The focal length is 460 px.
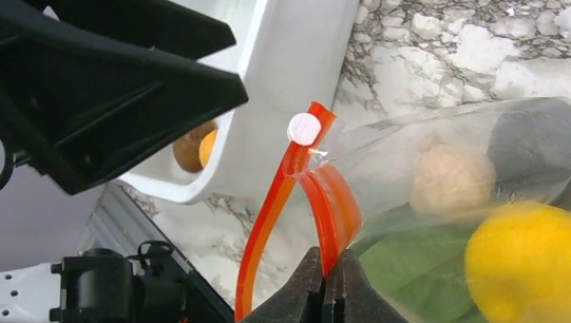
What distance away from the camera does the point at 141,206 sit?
0.71 metres

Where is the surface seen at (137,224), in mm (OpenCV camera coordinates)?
(-213, 94, 701)

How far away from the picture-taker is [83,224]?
799 mm

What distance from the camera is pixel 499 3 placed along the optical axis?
0.40 metres

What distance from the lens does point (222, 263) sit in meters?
0.56

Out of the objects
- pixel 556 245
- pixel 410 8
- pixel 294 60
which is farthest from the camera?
pixel 410 8

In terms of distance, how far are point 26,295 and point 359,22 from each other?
0.43 meters

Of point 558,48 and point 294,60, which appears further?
point 294,60

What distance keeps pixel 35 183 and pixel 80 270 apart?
30.1 cm

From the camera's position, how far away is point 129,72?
0.20m

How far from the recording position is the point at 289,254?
19.13 inches

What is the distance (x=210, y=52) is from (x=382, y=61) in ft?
0.81

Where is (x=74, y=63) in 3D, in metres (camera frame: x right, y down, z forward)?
(-0.079, -0.036, 0.190)

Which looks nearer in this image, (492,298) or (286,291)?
(286,291)

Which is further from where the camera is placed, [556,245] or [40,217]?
[40,217]

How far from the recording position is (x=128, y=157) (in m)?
0.21

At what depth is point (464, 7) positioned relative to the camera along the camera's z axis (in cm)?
42.2

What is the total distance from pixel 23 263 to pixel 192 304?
0.35m

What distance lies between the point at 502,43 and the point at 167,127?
0.31m

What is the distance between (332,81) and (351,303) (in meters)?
0.41

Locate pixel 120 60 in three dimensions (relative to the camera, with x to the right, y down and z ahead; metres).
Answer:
(-0.063, -0.038, 0.191)

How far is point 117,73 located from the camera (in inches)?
7.71

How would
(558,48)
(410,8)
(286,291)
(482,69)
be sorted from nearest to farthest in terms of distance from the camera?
(286,291) < (558,48) < (482,69) < (410,8)
